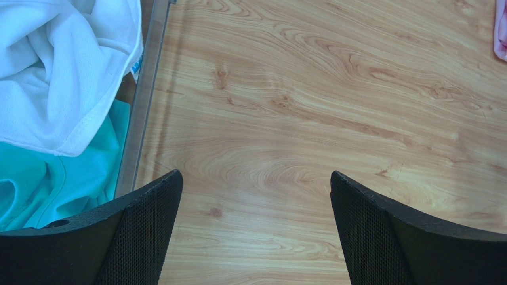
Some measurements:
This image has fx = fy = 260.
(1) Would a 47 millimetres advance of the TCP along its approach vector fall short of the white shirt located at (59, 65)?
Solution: Yes
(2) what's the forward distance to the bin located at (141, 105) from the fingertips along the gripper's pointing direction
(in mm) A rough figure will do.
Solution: 81 millimetres
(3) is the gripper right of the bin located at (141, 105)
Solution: Yes
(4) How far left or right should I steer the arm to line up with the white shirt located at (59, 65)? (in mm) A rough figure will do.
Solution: Left 144 millimetres
